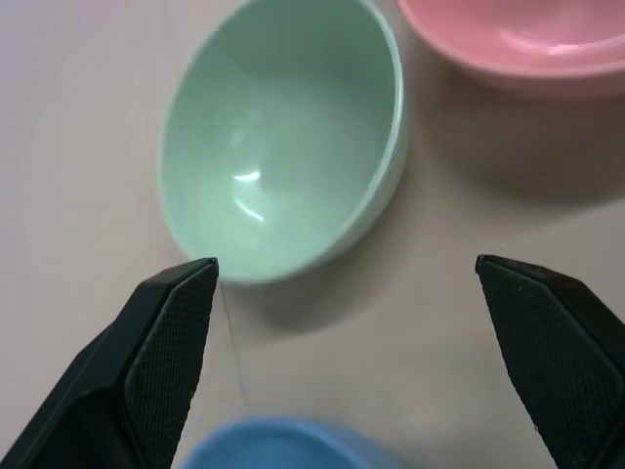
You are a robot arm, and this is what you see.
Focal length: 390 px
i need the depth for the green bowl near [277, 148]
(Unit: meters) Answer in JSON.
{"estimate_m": 0.22}

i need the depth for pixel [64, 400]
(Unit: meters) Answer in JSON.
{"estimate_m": 0.06}

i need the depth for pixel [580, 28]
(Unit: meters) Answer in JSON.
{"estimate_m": 0.16}

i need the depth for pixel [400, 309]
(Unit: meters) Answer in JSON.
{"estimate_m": 0.18}

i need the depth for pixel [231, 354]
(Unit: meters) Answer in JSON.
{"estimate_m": 0.23}

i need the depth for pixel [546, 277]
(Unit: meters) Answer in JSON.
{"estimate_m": 0.08}

